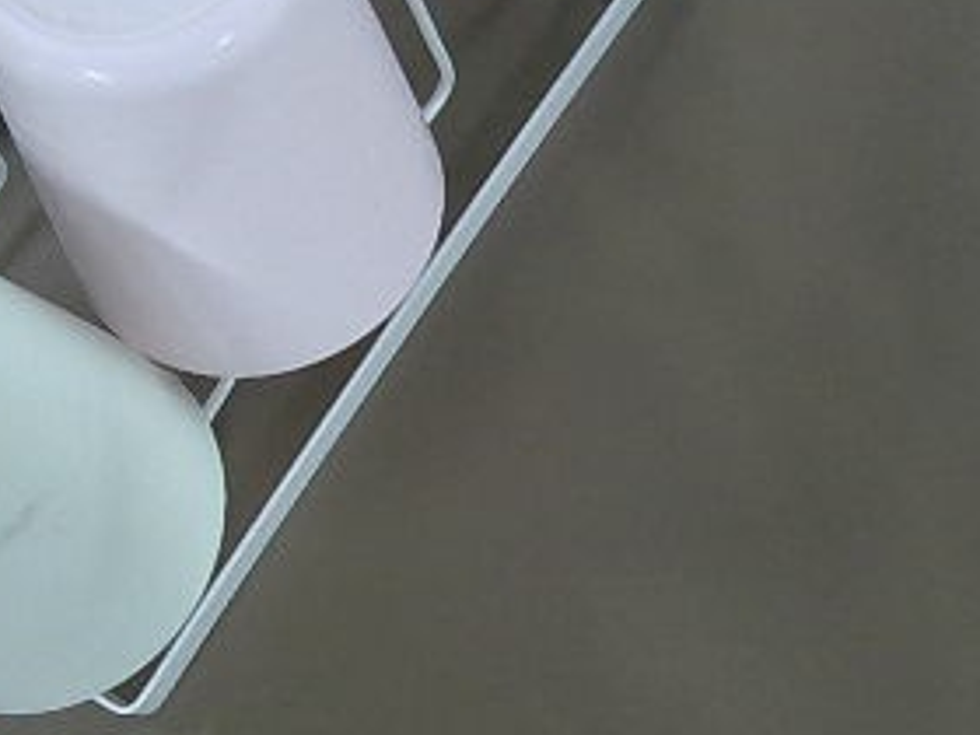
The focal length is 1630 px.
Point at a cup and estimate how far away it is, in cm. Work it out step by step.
Position in the image: (201, 89)
Edge pixels: (28, 160), (369, 5)
Apparent size = √((369 - 28)² + (160 - 5)²) = 375 px
Actual size ≈ 6.2 cm
Depth = focal length × actual size / apparent size = 1630 × 6.2 / 375 = 26.9 cm
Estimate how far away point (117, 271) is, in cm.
28.9
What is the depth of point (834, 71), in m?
0.41
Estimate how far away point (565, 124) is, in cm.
40.8
